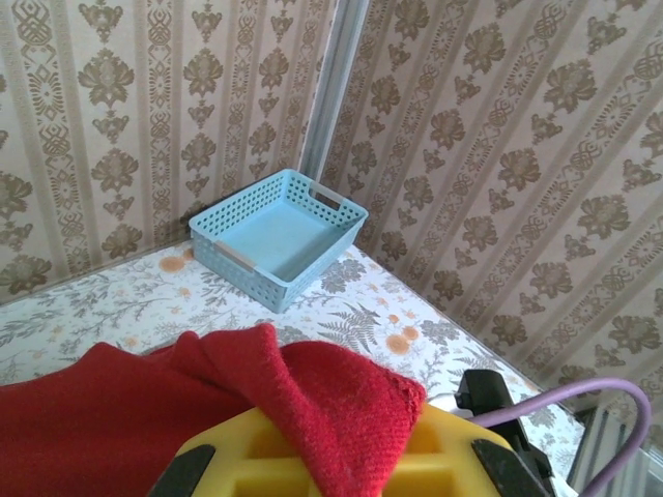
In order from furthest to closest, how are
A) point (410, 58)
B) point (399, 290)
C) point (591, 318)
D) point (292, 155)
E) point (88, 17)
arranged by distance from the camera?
point (292, 155), point (399, 290), point (410, 58), point (591, 318), point (88, 17)

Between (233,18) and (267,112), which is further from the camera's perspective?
(267,112)

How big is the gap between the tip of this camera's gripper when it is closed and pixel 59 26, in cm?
53.6

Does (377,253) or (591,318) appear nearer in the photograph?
(591,318)

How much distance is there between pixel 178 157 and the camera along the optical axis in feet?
2.16

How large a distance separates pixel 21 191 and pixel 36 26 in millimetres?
199

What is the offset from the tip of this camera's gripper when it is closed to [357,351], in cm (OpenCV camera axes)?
(3.5, 13.1, 55.8)

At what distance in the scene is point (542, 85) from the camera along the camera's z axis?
0.58m

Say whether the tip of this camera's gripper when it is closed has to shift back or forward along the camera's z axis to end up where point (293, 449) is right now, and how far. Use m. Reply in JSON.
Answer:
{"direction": "back", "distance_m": 0.024}

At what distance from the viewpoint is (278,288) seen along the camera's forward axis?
621mm

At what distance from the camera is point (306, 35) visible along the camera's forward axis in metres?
0.71

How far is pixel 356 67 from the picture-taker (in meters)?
0.77

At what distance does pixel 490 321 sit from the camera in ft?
2.53

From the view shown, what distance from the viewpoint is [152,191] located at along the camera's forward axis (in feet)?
2.15

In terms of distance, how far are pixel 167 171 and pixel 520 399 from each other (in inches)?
27.16

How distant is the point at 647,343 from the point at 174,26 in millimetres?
815

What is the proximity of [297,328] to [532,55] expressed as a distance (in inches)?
21.24

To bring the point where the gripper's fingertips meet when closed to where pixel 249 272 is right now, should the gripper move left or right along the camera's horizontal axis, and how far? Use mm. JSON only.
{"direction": "left", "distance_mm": 138}

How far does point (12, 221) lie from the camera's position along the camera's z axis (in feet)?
1.70

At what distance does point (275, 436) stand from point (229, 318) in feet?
1.93

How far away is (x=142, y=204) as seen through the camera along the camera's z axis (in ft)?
2.15

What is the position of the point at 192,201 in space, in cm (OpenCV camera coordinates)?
(-26.1, -8.7, 73.5)

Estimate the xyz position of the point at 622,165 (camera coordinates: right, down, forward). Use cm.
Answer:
(39.3, -11.5, 54.7)

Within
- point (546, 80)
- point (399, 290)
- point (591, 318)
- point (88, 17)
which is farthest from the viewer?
point (399, 290)

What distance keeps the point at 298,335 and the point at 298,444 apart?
0.59 metres

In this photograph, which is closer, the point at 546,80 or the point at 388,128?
the point at 546,80

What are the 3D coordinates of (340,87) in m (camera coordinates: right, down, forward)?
(0.010, -0.322, 0.801)
